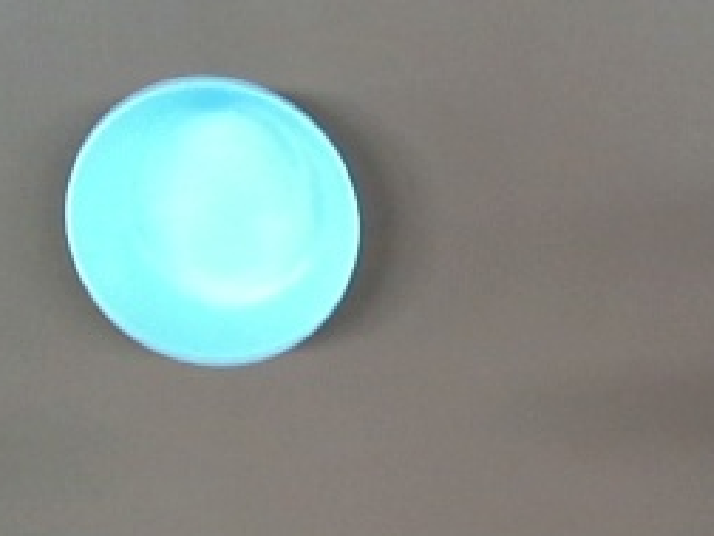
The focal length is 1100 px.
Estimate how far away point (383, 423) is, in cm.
53.3
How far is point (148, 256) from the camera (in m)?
0.490
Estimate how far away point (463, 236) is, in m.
0.508
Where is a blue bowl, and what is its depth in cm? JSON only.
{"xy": [211, 211], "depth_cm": 49.3}
